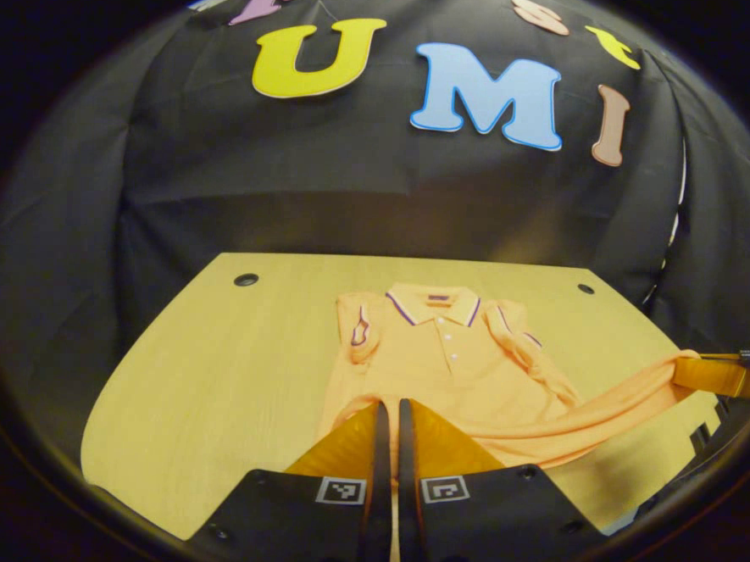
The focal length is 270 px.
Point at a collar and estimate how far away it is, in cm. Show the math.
Position in the image: (413, 298)
Endpoints: (393, 303), (479, 309)
Size in pixels = √((479 - 393)² + (309 - 303)²) = 86 px
Actual size ≈ 16.5 cm
Distance = focal length · actual size / size in pixels = 270 · 16.5 / 86 = 51.8 cm
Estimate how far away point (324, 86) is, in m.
0.473
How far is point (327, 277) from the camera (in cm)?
58.5
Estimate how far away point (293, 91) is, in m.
0.473
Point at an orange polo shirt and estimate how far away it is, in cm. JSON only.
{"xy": [439, 345], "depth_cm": 41.3}
